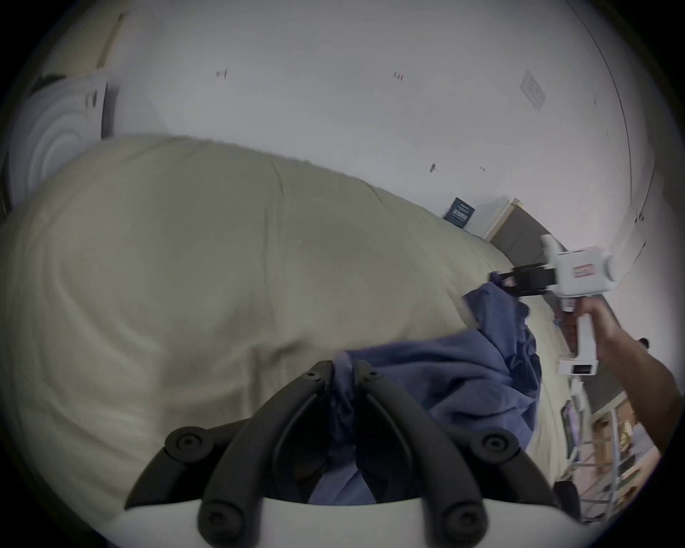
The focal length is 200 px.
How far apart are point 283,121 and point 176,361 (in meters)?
0.813

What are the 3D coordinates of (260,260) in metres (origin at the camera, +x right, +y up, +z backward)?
(-0.108, 0.018, -0.254)

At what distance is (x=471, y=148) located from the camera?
72.4 centimetres

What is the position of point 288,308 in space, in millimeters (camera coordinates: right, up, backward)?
(-60, -38, -217)

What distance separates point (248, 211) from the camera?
32.7 cm

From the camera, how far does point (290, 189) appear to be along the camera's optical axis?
0.459 meters

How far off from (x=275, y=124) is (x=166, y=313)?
0.764 metres

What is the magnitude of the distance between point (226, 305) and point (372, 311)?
0.176 m

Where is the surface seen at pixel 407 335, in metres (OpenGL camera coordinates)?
(0.083, -0.079, -0.247)

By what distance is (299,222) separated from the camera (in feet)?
1.170

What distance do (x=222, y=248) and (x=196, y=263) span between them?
0.044m

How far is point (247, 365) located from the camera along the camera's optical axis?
0.506ft

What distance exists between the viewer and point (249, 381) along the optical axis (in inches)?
5.73

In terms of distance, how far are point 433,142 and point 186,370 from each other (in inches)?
40.66

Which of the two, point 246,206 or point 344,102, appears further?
point 344,102

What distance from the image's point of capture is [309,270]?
0.274 metres

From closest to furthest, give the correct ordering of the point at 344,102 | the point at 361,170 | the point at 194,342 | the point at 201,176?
the point at 194,342
the point at 201,176
the point at 344,102
the point at 361,170

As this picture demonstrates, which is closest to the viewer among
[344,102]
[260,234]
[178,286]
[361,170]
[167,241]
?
[178,286]

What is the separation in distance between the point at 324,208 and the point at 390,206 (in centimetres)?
31.4

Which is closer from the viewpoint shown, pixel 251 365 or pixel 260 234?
pixel 251 365

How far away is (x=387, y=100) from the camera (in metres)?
0.582

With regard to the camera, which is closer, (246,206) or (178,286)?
(178,286)

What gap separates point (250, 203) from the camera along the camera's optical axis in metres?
0.348
